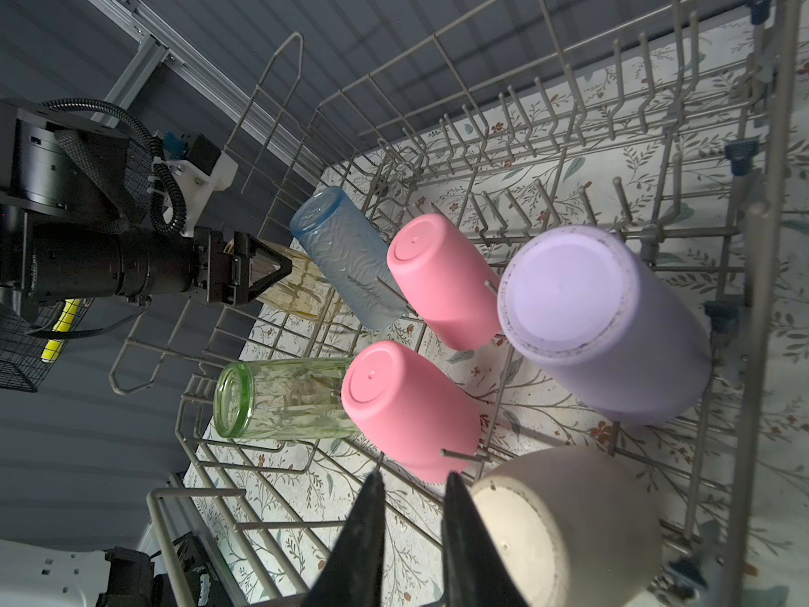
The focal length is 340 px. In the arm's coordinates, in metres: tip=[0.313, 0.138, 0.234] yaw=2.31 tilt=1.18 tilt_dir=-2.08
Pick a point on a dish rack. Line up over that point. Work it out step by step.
Dish rack: pixel (671, 108)
Where the gripper would land: (511, 507)
Gap right in the picture ≈ 0.163 m
Gap up in the picture ≈ 0.313 m
Picture right, in the arm's axes = (cos(yaw), sin(yaw)) = (cos(2.31), sin(2.31)) = (-0.674, 0.739)
Picture up, in the arm's axes = (-sin(yaw), cos(yaw)) = (-0.739, -0.674)
Move = gap right * picture right + gap up * picture up = 0.163 * (-0.674, 0.739) + 0.313 * (-0.739, -0.674) = (-0.341, -0.091) m
New position = tip + move = (0.313, 0.138) + (-0.341, -0.091) = (-0.028, 0.047) m
Length of the move = sqrt((-0.341)^2 + (-0.091)^2) = 0.353 m
Lined up already (within 0.02 m)? 0.353 >= 0.02, so no
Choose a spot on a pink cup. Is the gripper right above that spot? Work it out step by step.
Pink cup: pixel (439, 268)
Where the gripper would land: (511, 507)
Gap right in the picture ≈ -0.039 m
Gap up in the picture ≈ 0.149 m
Picture right, in the arm's axes = (cos(yaw), sin(yaw)) = (cos(2.31), sin(2.31)) = (-0.674, 0.739)
Picture up, in the arm's axes = (-sin(yaw), cos(yaw)) = (-0.739, -0.674)
Move = gap right * picture right + gap up * picture up = -0.039 * (-0.674, 0.739) + 0.149 * (-0.739, -0.674) = (-0.084, -0.129) m
New position = tip + move = (0.313, 0.138) + (-0.084, -0.129) = (0.229, 0.009) m
Length of the move = sqrt((-0.084)^2 + (-0.129)^2) = 0.154 m
Lined up (within 0.02 m)? 0.154 >= 0.02, so no
